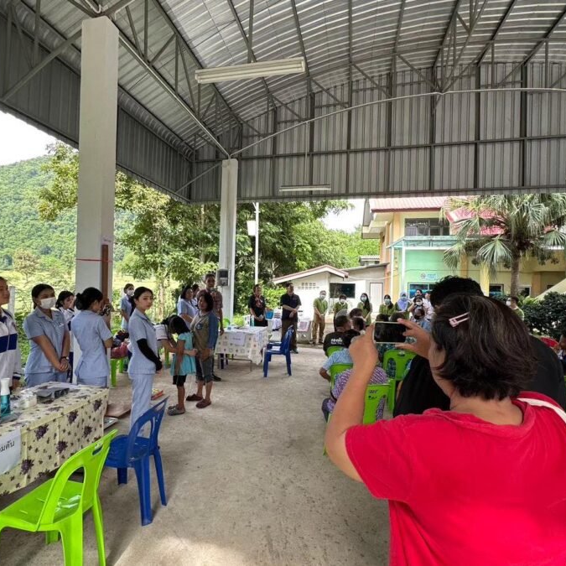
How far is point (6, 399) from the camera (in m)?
2.479
